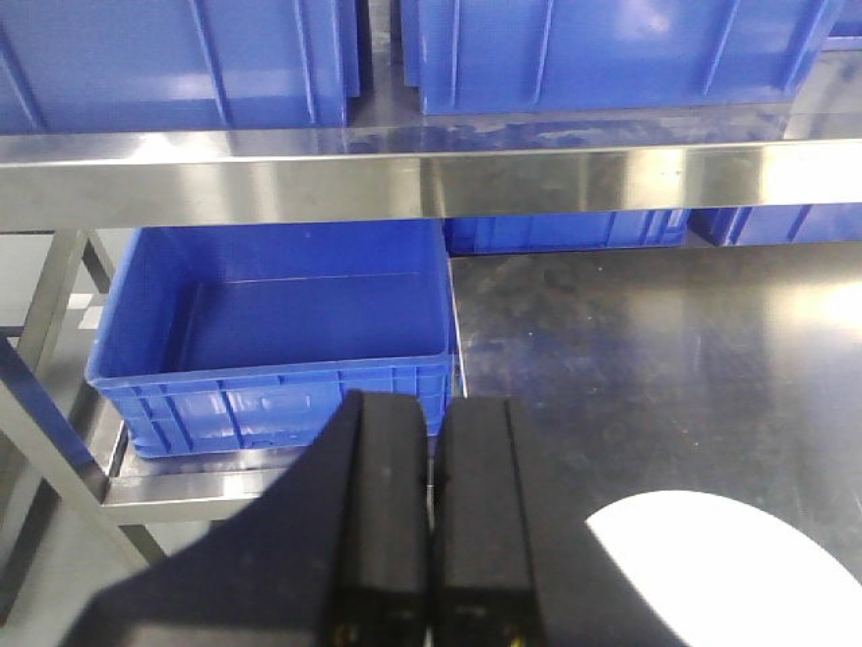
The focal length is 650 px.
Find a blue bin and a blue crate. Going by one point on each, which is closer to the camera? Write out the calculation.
Blue bin: at (492, 54), depth: about 47.9 cm
Blue crate: at (237, 330), depth: about 101.4 cm
Compare the depths: 47.9 < 101.4
Answer: blue bin
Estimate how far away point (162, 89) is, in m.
0.47
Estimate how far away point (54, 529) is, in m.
1.37
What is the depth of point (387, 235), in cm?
104.1
